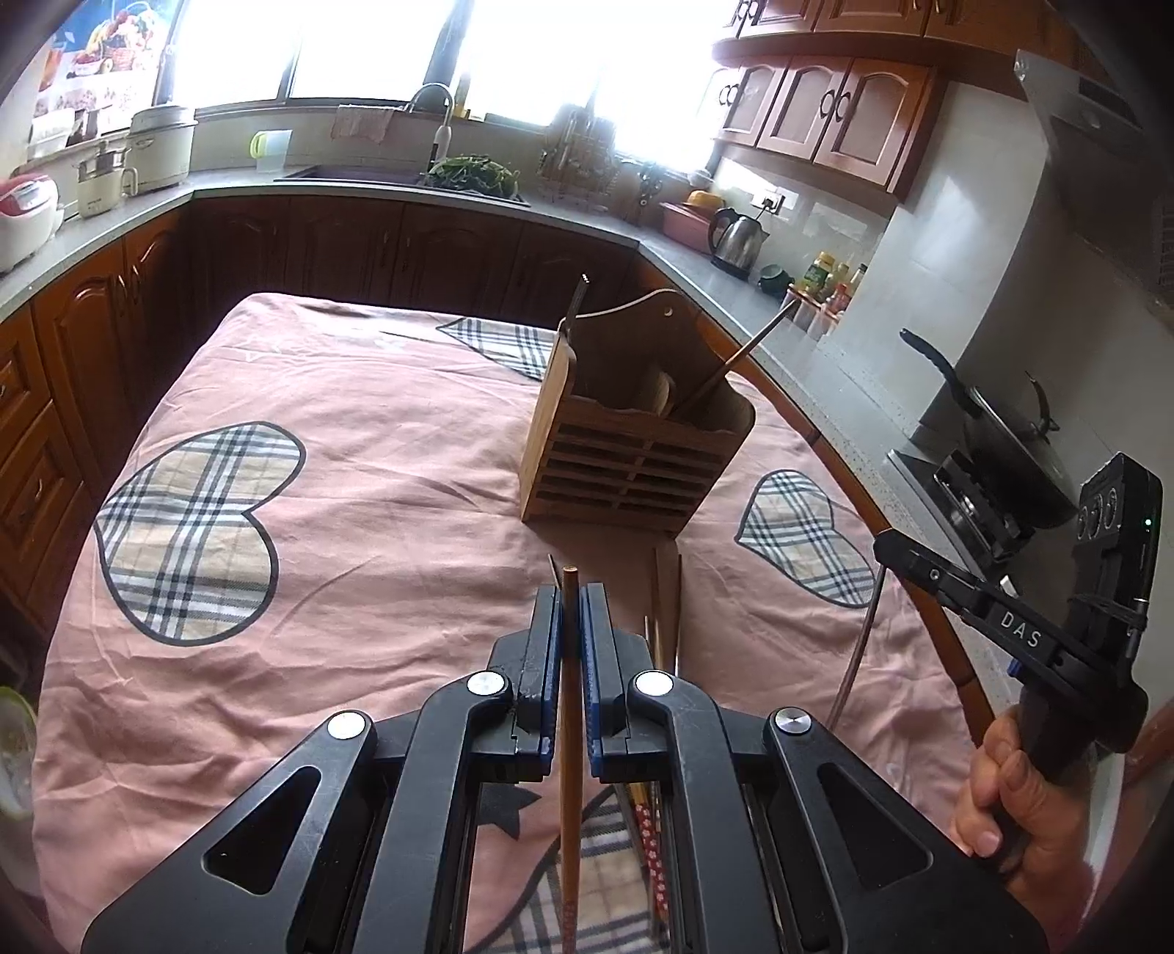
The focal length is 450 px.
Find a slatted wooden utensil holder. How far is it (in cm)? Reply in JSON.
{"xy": [596, 461], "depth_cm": 31.7}
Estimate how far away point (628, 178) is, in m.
1.424
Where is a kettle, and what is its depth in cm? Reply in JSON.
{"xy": [739, 243], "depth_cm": 130.6}
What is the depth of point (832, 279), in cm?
110.1
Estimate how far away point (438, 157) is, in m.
1.254
